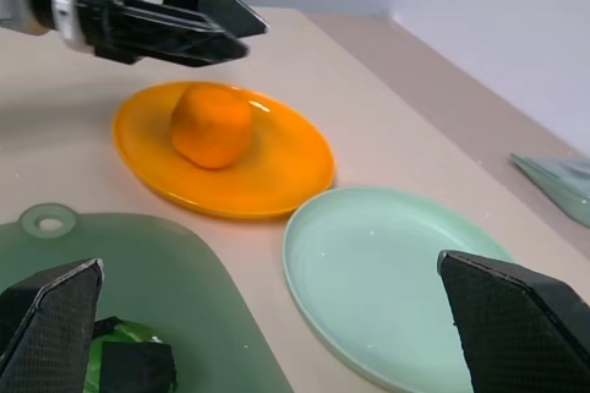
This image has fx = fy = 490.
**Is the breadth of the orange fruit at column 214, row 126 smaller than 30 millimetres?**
No

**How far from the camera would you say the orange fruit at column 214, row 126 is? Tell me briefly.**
It's 389 millimetres away.

